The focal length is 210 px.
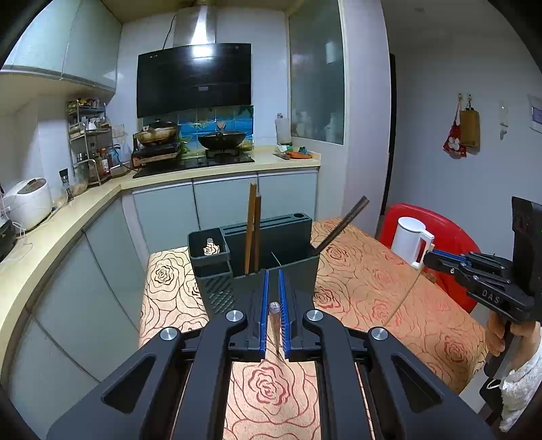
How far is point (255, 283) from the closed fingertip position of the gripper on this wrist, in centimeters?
20.0

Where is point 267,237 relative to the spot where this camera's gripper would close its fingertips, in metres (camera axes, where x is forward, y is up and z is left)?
(0.212, 0.014, 0.004)

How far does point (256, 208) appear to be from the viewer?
0.221m

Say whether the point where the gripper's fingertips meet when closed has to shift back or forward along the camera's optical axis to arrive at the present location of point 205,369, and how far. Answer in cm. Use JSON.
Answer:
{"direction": "back", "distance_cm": 8.3}

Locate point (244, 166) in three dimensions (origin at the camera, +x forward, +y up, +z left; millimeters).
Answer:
(1108, 317, 145)

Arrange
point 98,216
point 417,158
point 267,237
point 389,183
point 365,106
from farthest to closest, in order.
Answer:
point 389,183 → point 417,158 → point 365,106 → point 98,216 → point 267,237

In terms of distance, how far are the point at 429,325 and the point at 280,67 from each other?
1838 millimetres

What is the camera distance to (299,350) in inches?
2.45

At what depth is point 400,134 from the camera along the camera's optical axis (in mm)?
1848

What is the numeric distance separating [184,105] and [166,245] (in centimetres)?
96.9

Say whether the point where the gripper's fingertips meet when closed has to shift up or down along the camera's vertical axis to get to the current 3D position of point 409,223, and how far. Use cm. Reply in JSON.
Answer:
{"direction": "up", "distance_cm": 4.1}

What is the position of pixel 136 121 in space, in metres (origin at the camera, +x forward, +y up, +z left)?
(1.214, 0.794, 1.034)

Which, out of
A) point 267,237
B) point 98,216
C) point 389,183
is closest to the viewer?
point 267,237

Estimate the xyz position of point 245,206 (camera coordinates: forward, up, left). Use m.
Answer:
(1.212, 0.107, 0.149)

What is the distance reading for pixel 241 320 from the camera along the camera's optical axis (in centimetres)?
7.4

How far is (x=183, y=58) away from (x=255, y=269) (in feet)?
5.062

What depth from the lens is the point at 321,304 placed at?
0.389m

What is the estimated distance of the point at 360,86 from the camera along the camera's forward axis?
79.7 cm

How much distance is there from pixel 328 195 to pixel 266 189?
0.368 meters

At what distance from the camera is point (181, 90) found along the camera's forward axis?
3.740 feet

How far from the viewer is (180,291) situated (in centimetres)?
41.8

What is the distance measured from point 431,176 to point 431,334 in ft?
6.568

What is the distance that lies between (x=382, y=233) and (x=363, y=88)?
76.6 cm

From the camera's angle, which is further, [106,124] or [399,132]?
[399,132]

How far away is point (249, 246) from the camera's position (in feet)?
0.847

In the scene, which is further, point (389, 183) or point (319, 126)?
point (389, 183)

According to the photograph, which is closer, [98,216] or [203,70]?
[98,216]
